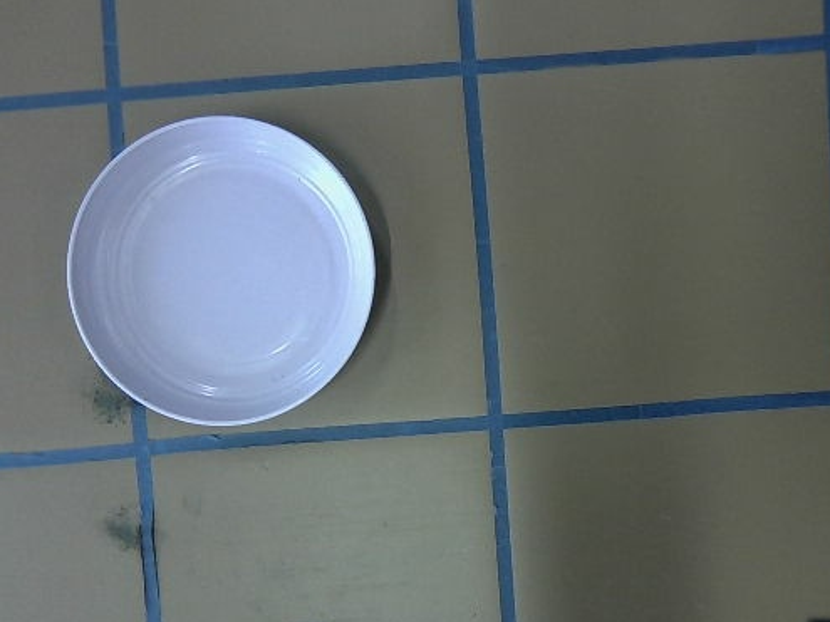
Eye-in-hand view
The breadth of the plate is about 19.7 centimeters.
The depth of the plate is 51.9 centimeters.
